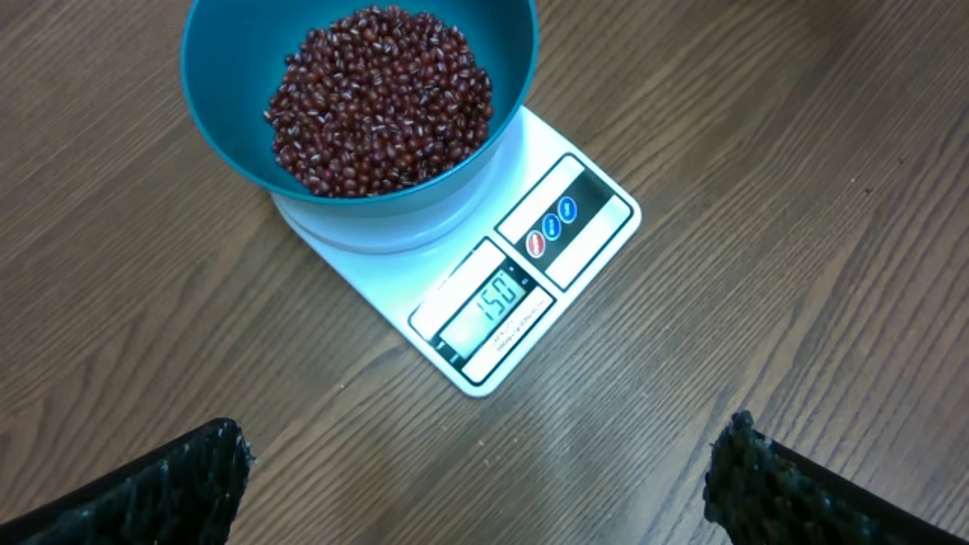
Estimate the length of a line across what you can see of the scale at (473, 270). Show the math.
Physical size ≈ 14.9 cm
Opposite edges: (372, 304), (544, 124)
Size in pixels = √((544 - 372)² + (304 - 124)²) = 249 px
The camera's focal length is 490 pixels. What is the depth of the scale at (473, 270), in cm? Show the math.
Distance from the camera = focal length × physical size / size in pixels = 490 × 14.9 / 249 = 29.3 cm
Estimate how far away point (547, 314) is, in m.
0.28
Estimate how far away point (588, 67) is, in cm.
33.6
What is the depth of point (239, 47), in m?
0.27
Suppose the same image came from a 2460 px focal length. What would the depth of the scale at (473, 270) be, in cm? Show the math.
Distance from the camera = focal length × physical size / size in pixels = 2460 × 14.9 / 249 = 147.2 cm
